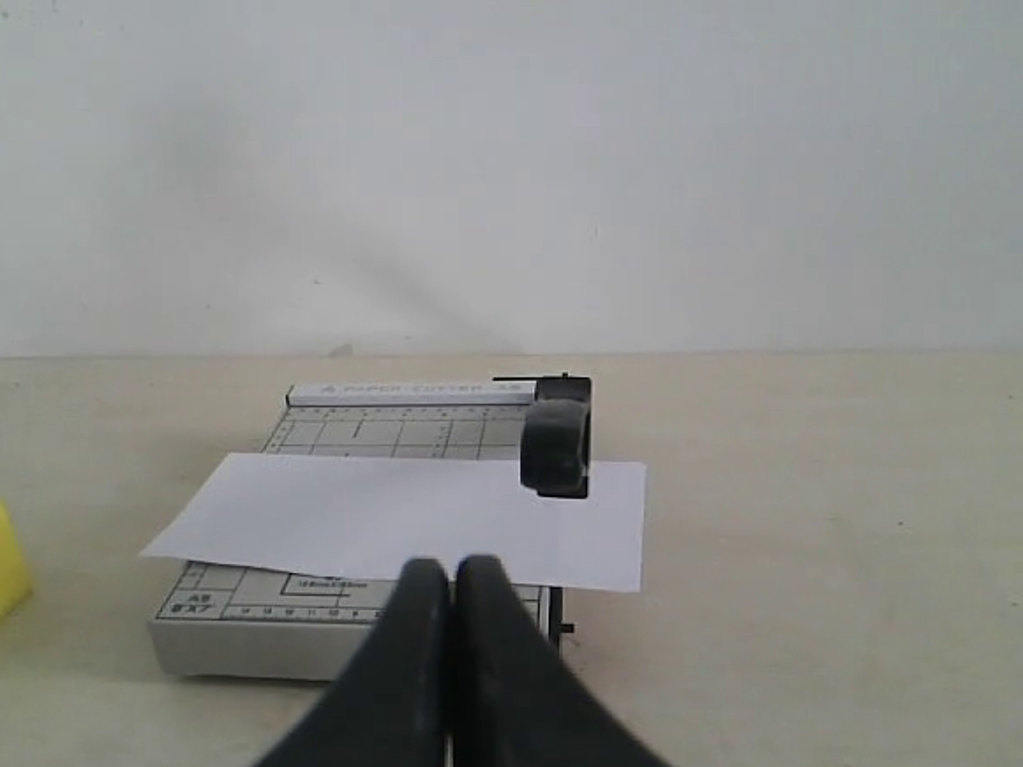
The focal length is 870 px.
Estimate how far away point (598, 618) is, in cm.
42.6
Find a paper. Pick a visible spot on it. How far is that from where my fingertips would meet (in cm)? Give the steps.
Where the fingertips would meet: at (452, 617), depth ≈ 12.0 cm
Paper: at (314, 515), depth ≈ 45.5 cm
Ahead = object depth - fingertip depth = 45.5 - 12.0 = 33.5 cm
Right of the fingertips ≈ -7.3 cm
Down from the fingertips ≈ 3.6 cm
Distance = √(ahead² + right² + down²) = √(33.5² + (-7.3)² + 3.6²) = 34.5 cm
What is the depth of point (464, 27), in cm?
60.2
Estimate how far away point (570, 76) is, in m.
0.61
